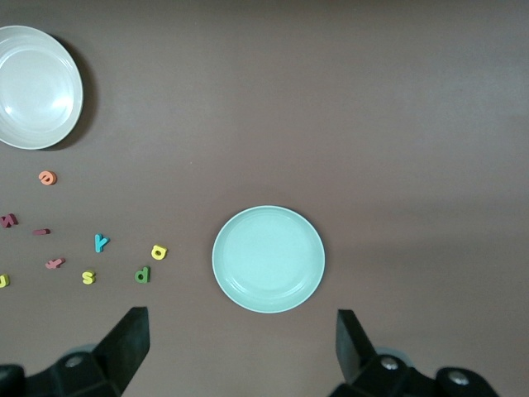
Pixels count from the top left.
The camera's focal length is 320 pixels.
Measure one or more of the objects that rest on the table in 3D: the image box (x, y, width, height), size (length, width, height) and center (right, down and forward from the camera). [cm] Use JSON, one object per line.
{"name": "turquoise plate", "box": [212, 206, 113, 107], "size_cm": [19.4, 19.3, 1.9], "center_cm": [0.7, 11.2, 58.0]}

